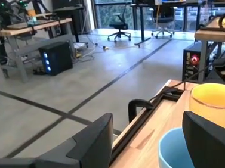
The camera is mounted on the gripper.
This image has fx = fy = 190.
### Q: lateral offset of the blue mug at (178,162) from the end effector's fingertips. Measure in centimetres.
5.7cm to the right.

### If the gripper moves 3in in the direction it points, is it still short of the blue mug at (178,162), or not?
Yes.

